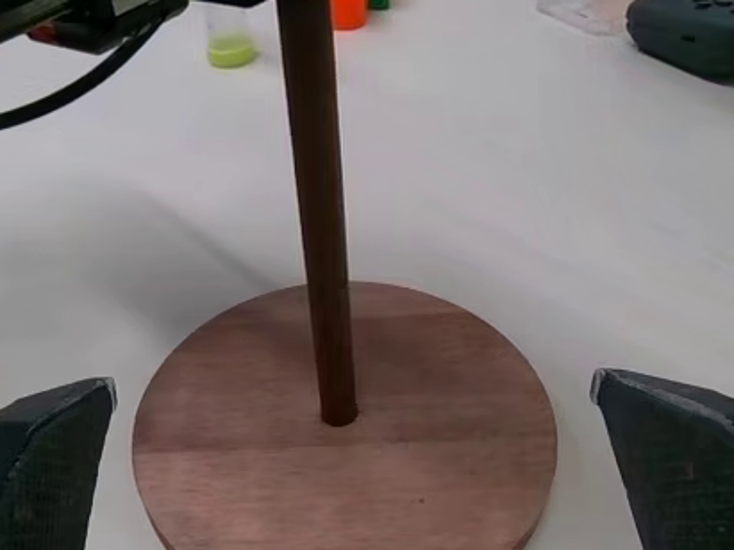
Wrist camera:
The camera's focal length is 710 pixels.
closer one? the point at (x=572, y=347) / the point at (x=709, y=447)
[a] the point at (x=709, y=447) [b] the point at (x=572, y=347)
a
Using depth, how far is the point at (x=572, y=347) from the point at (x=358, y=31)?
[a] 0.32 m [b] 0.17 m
a
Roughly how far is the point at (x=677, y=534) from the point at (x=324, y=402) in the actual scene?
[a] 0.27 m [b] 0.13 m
b
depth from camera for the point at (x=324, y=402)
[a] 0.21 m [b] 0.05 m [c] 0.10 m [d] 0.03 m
a
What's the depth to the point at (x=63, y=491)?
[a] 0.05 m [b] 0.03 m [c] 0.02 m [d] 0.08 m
d
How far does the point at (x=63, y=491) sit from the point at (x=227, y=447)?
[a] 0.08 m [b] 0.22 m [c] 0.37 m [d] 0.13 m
d
